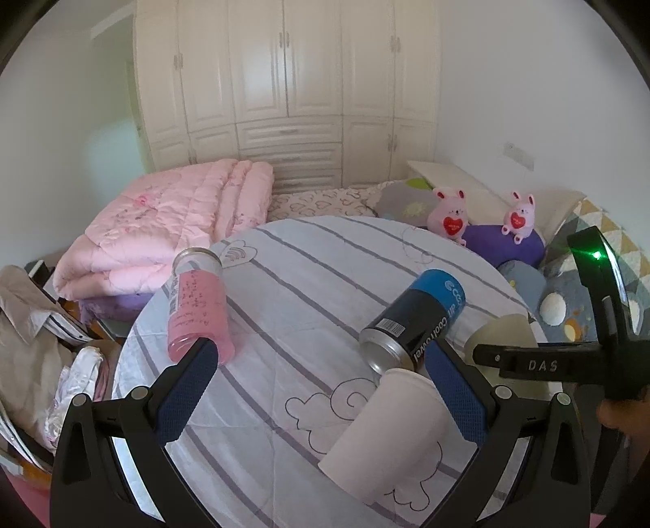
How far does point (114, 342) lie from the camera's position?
95.9 centimetres

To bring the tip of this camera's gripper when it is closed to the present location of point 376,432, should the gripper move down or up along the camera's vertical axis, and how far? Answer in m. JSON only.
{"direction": "down", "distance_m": 0.072}

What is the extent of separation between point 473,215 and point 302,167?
1.325 m

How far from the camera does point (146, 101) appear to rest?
1289mm

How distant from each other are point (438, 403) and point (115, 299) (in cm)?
108.8

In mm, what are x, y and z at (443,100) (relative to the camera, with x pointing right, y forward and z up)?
(960, 1443, 1292)

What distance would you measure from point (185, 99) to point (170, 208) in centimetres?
118.9

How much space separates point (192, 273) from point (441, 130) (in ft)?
6.741

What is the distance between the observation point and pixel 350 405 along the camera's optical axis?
0.199 meters

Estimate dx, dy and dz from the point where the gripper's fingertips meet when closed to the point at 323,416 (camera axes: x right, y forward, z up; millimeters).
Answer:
(4, 62, -96)

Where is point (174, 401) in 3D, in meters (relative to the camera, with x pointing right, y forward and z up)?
(-0.049, 0.065, -0.046)

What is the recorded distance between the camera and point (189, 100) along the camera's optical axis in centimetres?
138.2

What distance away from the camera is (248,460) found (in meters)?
0.156

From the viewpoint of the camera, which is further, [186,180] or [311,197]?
[311,197]

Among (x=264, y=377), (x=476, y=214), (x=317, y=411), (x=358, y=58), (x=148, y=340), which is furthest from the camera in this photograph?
(x=358, y=58)

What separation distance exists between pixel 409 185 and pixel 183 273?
1.253 meters

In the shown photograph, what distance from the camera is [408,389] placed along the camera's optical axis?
14.7cm

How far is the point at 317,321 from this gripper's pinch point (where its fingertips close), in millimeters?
146

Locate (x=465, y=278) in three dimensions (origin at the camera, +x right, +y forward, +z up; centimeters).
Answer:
(21.0, 31.6, -1.5)

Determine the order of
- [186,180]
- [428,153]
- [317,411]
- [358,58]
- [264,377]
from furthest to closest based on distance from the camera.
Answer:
[428,153] > [358,58] > [186,180] > [264,377] > [317,411]

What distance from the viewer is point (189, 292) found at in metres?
0.223

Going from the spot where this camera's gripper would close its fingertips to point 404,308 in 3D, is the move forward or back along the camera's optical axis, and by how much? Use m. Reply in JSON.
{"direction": "forward", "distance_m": 0.083}

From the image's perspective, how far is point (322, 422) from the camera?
0.188 m

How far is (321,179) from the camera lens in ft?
6.275

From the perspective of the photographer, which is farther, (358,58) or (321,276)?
(358,58)

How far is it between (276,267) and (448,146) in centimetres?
185.0
